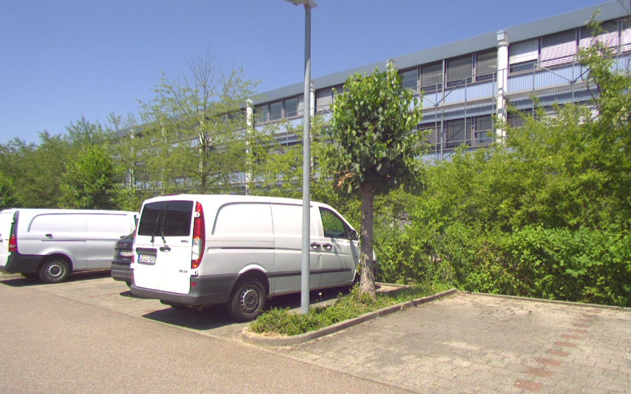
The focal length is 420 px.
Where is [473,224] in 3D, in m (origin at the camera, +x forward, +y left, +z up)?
(10.51, -4.05, -0.69)

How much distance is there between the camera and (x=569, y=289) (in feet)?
24.3

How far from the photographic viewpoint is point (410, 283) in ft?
31.2

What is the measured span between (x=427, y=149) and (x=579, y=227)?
4.43 meters

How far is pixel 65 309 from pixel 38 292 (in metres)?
2.91

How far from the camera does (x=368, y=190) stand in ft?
22.6

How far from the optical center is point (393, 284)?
982 cm

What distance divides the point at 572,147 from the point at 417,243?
367cm

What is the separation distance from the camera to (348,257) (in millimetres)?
8188

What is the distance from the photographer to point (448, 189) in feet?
35.2

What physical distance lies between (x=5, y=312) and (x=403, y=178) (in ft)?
23.6

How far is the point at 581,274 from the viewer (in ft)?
22.9

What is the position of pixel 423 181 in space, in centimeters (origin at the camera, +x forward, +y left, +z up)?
(725, -189, 25)

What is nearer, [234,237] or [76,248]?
[234,237]

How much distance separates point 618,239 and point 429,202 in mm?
4476

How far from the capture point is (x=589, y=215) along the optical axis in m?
7.80

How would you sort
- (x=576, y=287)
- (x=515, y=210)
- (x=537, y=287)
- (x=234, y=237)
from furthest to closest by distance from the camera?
(x=515, y=210) > (x=537, y=287) > (x=576, y=287) > (x=234, y=237)

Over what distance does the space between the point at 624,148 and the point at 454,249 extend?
3829 millimetres

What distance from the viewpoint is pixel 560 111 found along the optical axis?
29.2ft

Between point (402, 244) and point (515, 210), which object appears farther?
point (402, 244)

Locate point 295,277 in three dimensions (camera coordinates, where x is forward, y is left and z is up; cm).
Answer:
(700, 33, -131)

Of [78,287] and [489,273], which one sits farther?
[78,287]

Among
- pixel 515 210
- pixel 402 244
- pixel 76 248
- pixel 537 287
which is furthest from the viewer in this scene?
pixel 76 248
